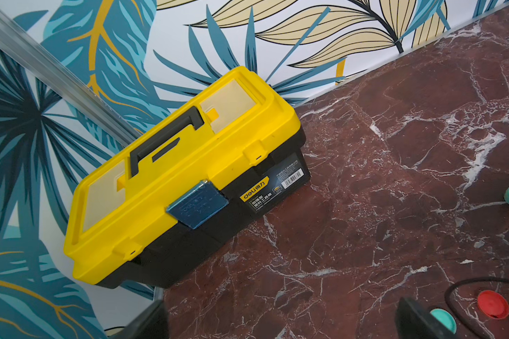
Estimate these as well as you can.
The gap between the jaw tips and the red cap @ (492,303) is about 29.8cm.
The straight-line distance between the gripper tips and the yellow toolbox @ (217,164) is 24.0cm.
